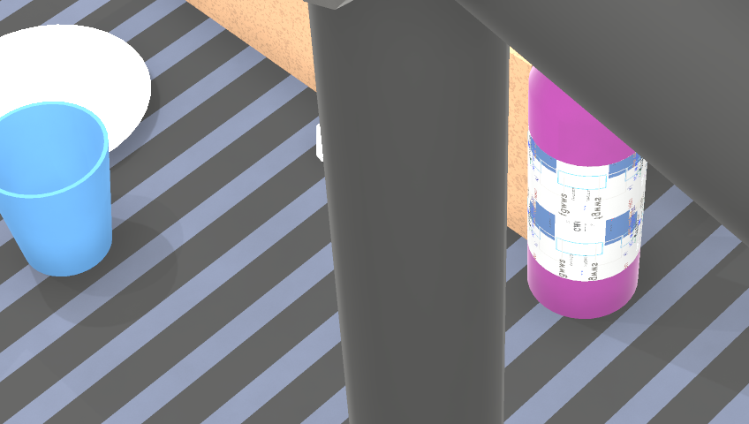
Please give distance of the cup at x=49, y=164 from point x=368, y=316. Measure in feet. A rough figure will do. Leave out the unit.
Answer:
2
Report the depth difference of the cup at x=49, y=164 with respect to point x=368, y=316. Measure in feet. A rough figure will do. Leave out the unit.
Answer:
2
Determine whether point x=82, y=41 is positioned at a distance of less than 8.8ft from the camera.
Answer:
Yes.
Depth to point x=7, y=344, please. Measure in feet. A rough figure will do. Leave out the unit.
Answer:
4
What is the Euclidean distance between point x=514, y=60 and point x=214, y=113 (feet)? A rough figure will do. Leave out the unit.
Answer:
1
Which is more close to camera, point x=214, y=113 or point x=514, y=60?
Answer:
point x=514, y=60
How far from the camera would you say point x=41, y=174 is (feet)? A rough figure will do. Leave out the unit.
Answer:
4
